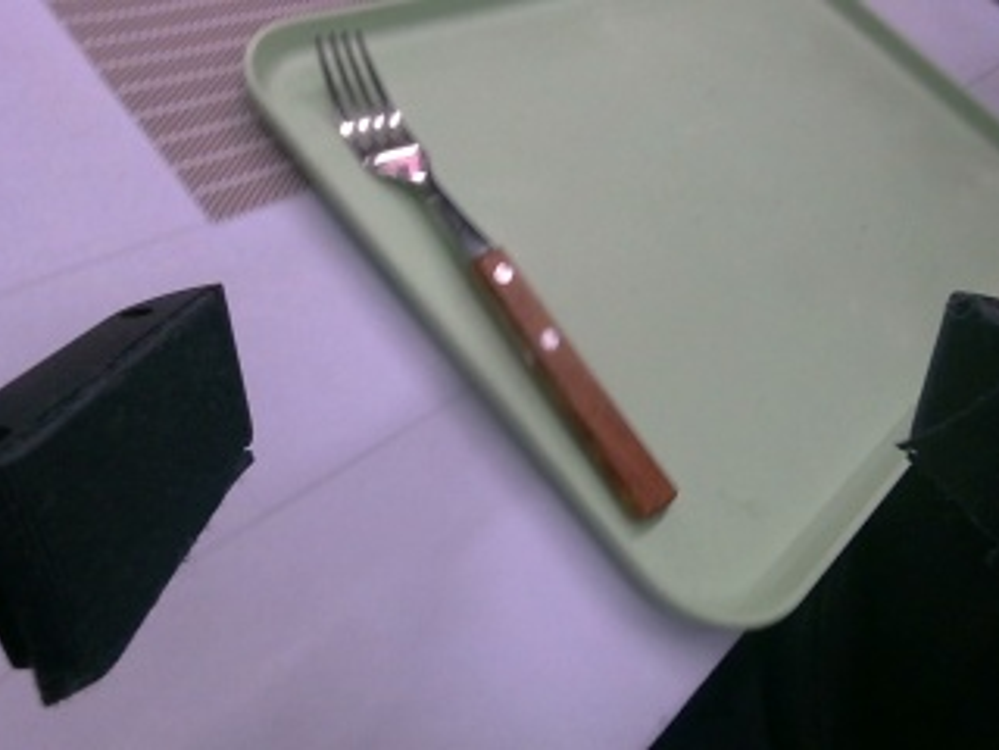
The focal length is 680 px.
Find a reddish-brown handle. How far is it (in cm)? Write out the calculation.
Position in the image: (647, 492)
Opposite edges: (482, 254), (660, 511)
Size in the image = √((660 - 482)² + (511 - 254)²) = 313 px
Physical size ≈ 9.9 cm
Distance = focal length × physical size / size in the image = 680 × 9.9 / 313 = 21.5 cm
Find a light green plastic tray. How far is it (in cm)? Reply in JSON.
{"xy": [741, 185], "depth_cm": 30.3}
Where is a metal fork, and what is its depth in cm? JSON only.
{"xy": [385, 145], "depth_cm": 24.9}
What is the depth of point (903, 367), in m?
0.276
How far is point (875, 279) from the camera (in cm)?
29.9
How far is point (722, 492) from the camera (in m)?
0.218
